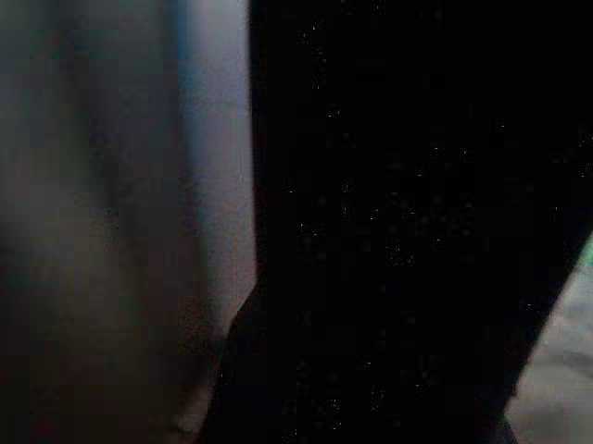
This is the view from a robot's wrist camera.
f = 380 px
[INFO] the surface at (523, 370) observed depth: 51 mm
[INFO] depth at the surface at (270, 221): 50 mm
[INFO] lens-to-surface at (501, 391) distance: 53 mm
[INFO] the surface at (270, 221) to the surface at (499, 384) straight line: 40 mm
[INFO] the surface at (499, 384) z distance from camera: 52 mm
